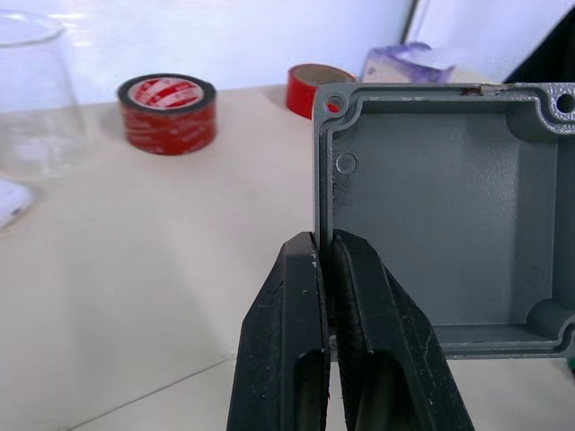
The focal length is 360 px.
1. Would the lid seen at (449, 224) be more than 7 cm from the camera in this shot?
Yes.
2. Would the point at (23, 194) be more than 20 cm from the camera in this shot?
Yes.
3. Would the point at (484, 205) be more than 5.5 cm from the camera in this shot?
Yes.
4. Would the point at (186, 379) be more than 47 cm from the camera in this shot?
No.
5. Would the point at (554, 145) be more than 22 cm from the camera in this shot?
No.
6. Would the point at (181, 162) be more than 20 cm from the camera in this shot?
Yes.
